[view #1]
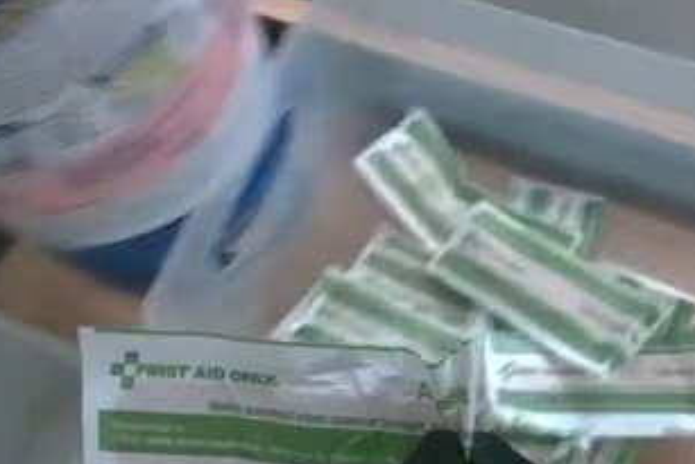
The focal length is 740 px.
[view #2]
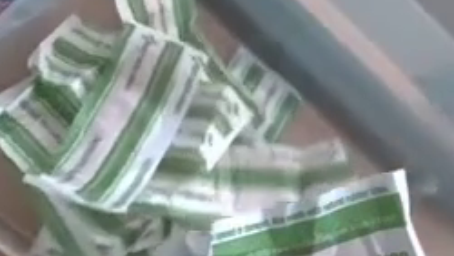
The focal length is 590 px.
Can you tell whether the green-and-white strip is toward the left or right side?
left
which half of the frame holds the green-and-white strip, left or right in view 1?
right
